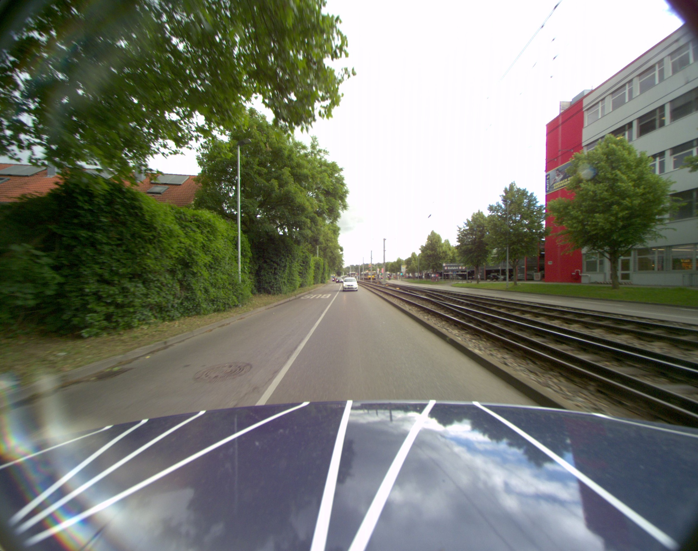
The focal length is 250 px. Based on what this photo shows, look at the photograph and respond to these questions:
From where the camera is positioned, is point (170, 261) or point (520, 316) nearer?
point (170, 261)

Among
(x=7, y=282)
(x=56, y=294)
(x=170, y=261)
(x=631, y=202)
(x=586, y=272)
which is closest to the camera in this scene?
(x=7, y=282)

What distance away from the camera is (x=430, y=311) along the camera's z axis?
9.65 metres

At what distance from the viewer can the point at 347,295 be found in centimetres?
2098

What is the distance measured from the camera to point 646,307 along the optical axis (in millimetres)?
13967

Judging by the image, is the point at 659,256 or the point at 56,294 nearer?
the point at 56,294

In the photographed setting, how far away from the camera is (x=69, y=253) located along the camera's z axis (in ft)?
19.0

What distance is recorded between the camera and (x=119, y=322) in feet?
20.5

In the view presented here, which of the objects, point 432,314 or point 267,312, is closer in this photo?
point 432,314

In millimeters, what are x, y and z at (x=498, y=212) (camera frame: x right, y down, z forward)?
(19037, -8468, 31517)

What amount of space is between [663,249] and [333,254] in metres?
43.4

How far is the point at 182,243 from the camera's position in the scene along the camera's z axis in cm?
797

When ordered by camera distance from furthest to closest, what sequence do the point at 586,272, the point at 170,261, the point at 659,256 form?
1. the point at 586,272
2. the point at 659,256
3. the point at 170,261

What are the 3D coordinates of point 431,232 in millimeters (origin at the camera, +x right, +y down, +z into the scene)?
(20024, -11396, 60475)

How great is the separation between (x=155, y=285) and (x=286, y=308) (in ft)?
23.7

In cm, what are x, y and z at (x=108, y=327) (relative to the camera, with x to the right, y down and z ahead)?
(-619, 125, 627)

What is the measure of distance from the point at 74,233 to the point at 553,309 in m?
16.4

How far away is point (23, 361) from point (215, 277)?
5.36 meters

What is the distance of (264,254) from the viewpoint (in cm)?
1744

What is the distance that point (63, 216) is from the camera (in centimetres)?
597

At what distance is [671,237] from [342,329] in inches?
1269

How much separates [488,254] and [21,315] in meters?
43.9

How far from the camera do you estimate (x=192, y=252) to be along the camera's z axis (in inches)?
324
